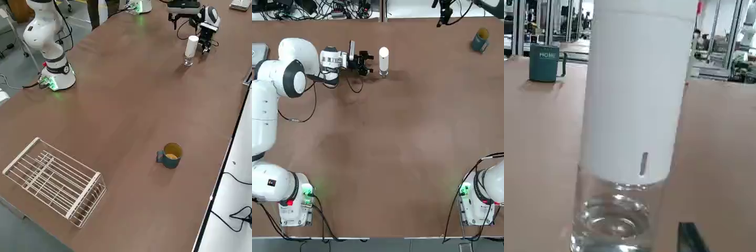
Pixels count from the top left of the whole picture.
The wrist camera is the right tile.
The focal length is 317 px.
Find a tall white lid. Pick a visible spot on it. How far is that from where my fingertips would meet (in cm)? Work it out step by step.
Where the fingertips would meet: at (589, 226), depth ≈ 15.6 cm
Tall white lid: at (637, 78), depth ≈ 17.3 cm
Ahead = object depth - fingertip depth = 17.3 - 15.6 = 1.7 cm
Right of the fingertips ≈ 2.6 cm
Down from the fingertips ≈ -7.6 cm
Total distance = √(ahead² + right² + down²) = √(1.7² + 2.6² + (-7.6)²) = 8.2 cm
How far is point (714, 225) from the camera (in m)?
0.282
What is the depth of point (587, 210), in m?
0.205
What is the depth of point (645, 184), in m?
0.192
